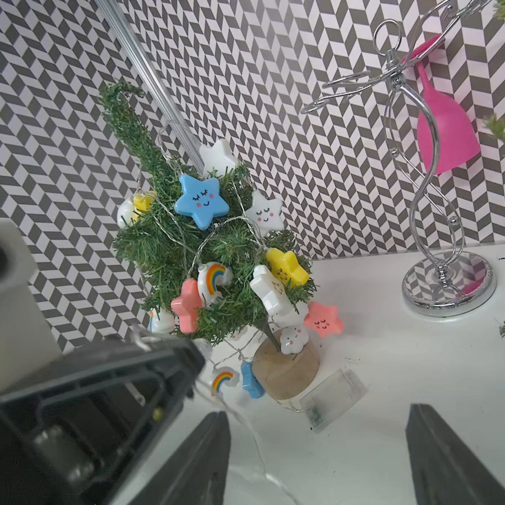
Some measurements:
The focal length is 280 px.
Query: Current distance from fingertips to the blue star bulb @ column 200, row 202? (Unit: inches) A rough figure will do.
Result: 11
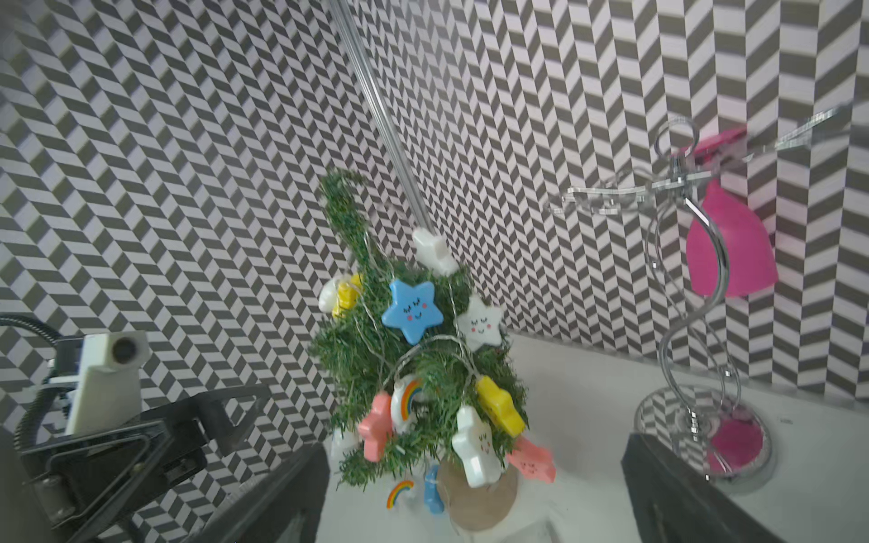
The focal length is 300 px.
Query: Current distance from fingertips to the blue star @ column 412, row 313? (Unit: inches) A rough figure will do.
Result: 8
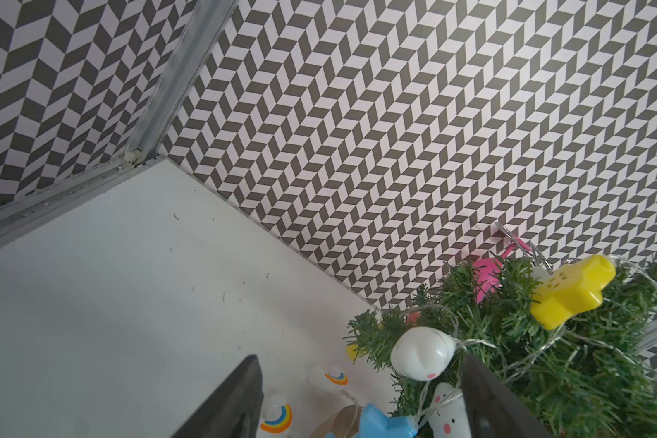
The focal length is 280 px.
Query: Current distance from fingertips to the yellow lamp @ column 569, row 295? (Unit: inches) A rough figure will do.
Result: 7
